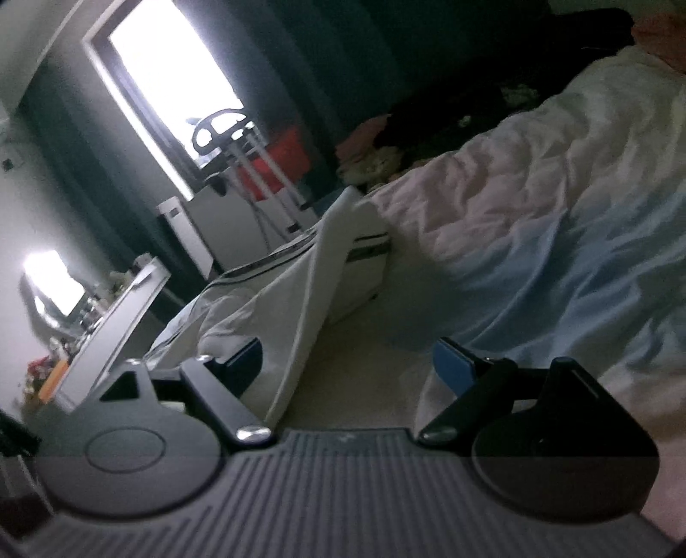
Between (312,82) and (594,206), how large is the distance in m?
1.349

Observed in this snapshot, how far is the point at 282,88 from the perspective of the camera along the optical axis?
1274 millimetres

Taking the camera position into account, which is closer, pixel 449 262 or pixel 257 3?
pixel 449 262

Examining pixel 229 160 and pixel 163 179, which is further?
pixel 163 179

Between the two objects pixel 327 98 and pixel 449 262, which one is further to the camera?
pixel 327 98

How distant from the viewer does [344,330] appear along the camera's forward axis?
1.128 feet

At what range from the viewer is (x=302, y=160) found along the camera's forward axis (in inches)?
46.33

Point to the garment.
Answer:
(317, 275)

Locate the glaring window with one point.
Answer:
(172, 77)

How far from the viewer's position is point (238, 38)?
112.6 cm

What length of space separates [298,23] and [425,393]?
1.516 meters

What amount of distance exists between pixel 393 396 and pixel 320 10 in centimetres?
151.2

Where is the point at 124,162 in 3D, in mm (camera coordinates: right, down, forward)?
(-1386, -667, 1536)

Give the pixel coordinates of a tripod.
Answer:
(257, 172)

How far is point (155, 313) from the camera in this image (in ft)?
6.073

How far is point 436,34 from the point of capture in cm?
110.2

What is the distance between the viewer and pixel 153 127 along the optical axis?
1.518 meters

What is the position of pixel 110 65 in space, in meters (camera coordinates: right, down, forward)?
(-1.511, -1.293, 1.268)

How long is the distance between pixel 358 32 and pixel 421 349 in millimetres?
1411

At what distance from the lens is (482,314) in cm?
26.2
